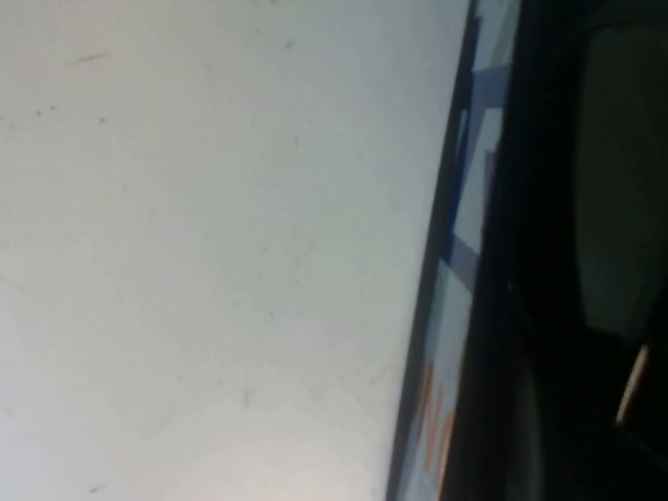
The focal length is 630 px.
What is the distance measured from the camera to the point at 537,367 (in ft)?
0.330

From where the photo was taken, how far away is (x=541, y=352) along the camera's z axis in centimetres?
10.7

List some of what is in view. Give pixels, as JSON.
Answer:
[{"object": "glasses", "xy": [616, 176]}]

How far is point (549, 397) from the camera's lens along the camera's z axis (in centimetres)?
9.2

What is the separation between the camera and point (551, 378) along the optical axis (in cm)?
9.8
